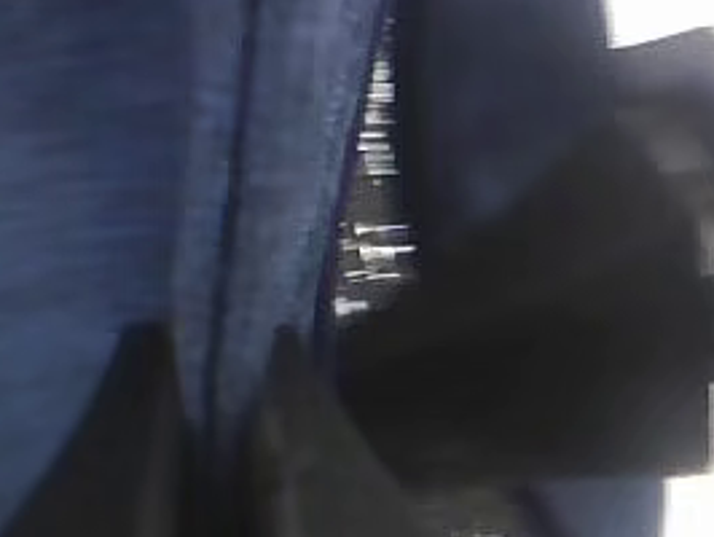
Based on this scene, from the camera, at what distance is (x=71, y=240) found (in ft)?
0.361

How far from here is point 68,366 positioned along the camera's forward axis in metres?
0.112

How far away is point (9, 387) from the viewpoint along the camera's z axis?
0.113 metres

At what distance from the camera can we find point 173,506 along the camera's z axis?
9.0cm

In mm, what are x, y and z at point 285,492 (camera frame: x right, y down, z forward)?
(-5, 15, 90)

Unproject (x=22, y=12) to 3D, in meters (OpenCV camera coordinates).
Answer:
(-0.028, -0.021, 0.106)

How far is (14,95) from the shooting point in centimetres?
10.8

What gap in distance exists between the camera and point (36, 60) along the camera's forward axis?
0.107m

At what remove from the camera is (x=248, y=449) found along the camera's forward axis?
0.097 meters

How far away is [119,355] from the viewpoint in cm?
11.1

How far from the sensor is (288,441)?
0.096 meters

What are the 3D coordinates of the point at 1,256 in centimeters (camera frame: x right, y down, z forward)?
(-3.0, -0.1, 11.0)

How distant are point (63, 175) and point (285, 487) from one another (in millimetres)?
35
